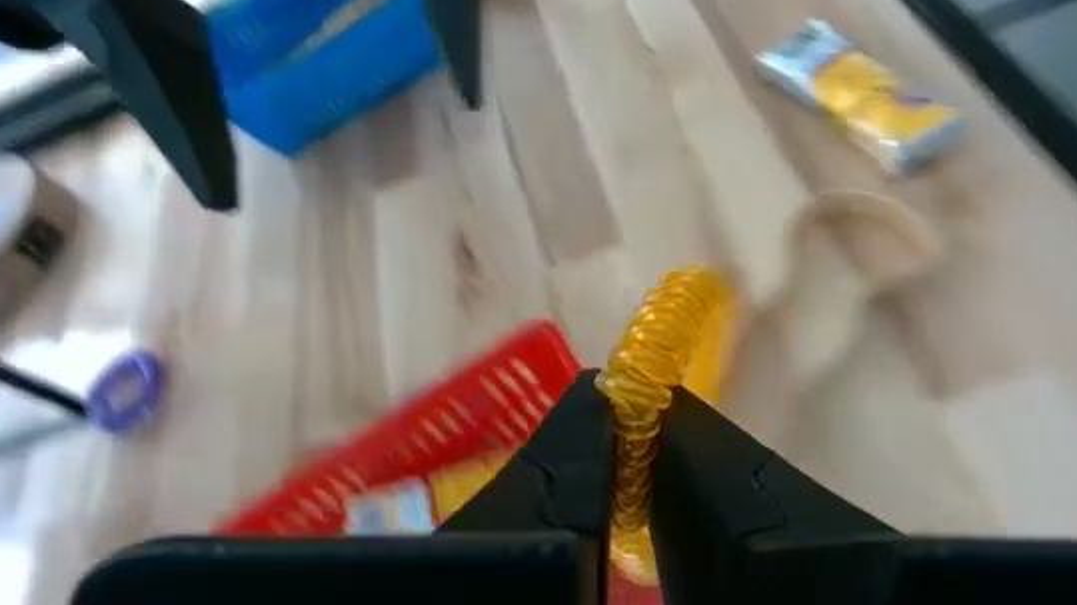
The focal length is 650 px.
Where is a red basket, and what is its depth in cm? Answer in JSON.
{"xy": [476, 414], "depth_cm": 25.6}
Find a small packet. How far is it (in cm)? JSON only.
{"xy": [904, 126], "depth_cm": 28.0}
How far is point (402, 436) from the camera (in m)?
0.25
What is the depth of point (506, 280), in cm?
32.9
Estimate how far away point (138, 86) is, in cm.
14.5
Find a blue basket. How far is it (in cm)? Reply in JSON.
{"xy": [294, 94], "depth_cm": 40.2}
